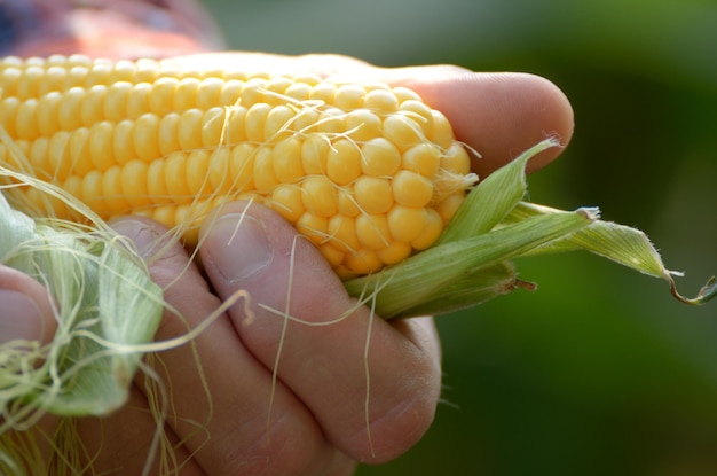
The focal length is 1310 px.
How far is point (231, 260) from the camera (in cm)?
31.9
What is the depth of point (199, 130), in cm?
33.2
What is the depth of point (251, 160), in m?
0.324
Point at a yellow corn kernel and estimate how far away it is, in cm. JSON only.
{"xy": [135, 184], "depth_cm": 33.6}
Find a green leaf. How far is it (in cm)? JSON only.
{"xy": [459, 266], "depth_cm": 31.2}
